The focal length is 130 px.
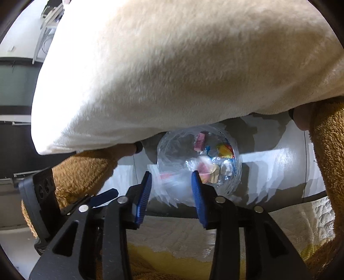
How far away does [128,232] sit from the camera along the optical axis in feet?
1.147

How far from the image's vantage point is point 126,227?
0.217 feet

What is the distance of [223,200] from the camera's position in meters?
0.076

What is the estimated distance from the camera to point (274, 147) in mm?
346

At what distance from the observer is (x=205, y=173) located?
44.1cm

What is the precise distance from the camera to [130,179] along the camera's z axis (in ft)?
2.317

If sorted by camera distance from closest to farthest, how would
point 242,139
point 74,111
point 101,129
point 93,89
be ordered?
point 93,89 < point 74,111 < point 101,129 < point 242,139

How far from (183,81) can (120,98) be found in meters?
0.040

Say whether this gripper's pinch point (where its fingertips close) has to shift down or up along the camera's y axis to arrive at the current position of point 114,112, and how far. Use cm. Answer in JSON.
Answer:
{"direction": "up", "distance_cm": 6.0}

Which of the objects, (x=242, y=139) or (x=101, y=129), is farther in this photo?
(x=242, y=139)

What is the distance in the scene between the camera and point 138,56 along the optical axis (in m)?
0.048

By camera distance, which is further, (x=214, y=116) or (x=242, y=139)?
(x=242, y=139)

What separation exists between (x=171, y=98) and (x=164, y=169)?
353 mm

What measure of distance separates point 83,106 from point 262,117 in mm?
471

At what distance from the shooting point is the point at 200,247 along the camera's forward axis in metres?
0.246

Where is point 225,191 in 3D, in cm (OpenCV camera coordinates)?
(16.4, 14.3, 35.0)

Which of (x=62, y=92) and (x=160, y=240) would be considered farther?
(x=160, y=240)

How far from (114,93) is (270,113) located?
6.68 inches

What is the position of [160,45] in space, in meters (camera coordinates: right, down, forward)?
(-0.004, -0.039, 0.042)

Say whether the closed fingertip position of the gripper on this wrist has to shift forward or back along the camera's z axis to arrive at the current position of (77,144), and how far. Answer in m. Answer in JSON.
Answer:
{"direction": "forward", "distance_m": 0.064}

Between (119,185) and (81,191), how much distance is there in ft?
1.715

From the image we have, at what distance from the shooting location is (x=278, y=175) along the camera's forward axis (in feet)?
1.098

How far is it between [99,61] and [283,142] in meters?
0.504

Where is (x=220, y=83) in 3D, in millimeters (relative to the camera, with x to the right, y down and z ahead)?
(28, -33, 64)

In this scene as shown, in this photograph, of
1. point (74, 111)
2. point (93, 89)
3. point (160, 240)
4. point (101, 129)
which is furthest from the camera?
point (160, 240)

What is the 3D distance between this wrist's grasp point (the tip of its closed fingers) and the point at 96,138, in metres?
0.116

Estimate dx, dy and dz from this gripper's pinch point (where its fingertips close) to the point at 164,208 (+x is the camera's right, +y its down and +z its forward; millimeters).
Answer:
(-28, 281, 462)
